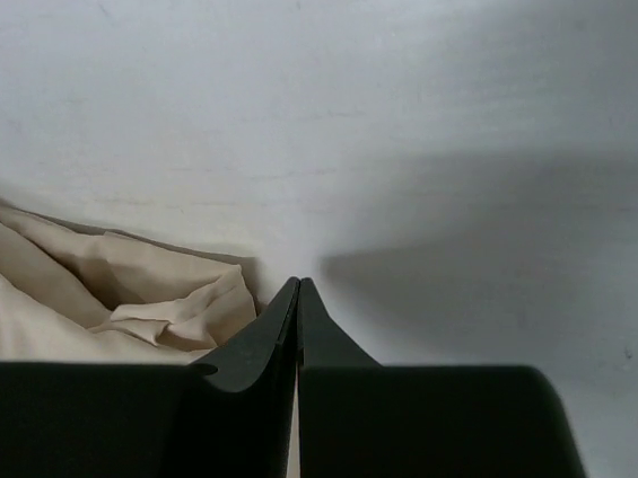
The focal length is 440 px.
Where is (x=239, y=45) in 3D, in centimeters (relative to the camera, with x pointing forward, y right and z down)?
(12.6, -2.3, -5.5)

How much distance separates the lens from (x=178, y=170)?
165 mm

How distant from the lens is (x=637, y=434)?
133 millimetres

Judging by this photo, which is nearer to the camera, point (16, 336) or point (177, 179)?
point (177, 179)

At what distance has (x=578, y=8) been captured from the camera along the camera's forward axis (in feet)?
0.286

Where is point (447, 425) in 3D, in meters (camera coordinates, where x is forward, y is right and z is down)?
(0.031, 0.009, 0.013)

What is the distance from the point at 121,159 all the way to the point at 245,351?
0.124 meters

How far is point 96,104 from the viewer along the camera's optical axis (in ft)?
0.546

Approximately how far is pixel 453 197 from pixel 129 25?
115 mm

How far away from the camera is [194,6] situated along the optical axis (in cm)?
12.6

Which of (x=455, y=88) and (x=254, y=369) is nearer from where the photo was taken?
(x=254, y=369)

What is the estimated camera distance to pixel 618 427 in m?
0.135

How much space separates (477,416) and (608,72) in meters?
0.089

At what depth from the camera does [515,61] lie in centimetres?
9.7

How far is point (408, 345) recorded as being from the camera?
0.519 feet

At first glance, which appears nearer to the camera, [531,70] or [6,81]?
[531,70]

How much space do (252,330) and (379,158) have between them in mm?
60

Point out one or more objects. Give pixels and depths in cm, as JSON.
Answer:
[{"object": "trousers", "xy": [71, 285], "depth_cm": 21.0}]
